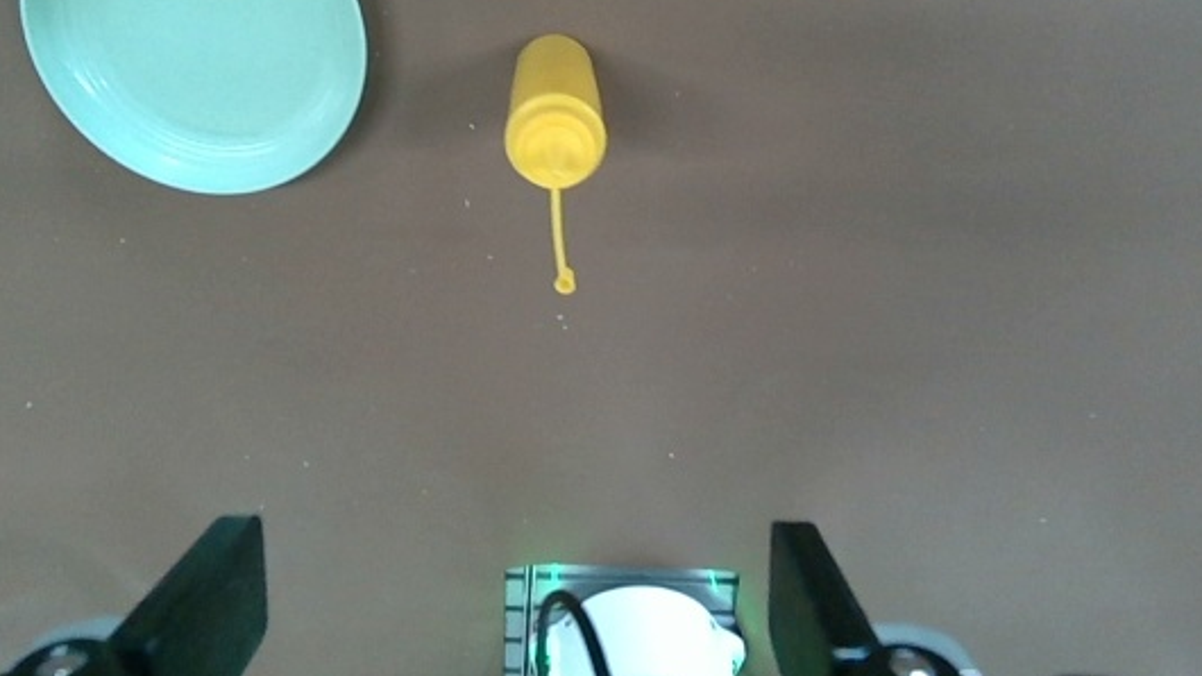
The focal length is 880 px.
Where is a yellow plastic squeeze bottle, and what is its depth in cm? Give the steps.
Pixel: (556, 139)
Edges: (508, 156), (596, 169)
Size in pixels = sqrt((596 - 508)^2 + (169 - 156)^2) = 89 px
Actual size ≈ 4.2 cm
Depth = focal length * actual size / size in pixels = 880 * 4.2 / 89 = 41.5 cm
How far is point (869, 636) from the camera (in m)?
0.114
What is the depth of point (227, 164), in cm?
55.9
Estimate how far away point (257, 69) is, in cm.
54.3
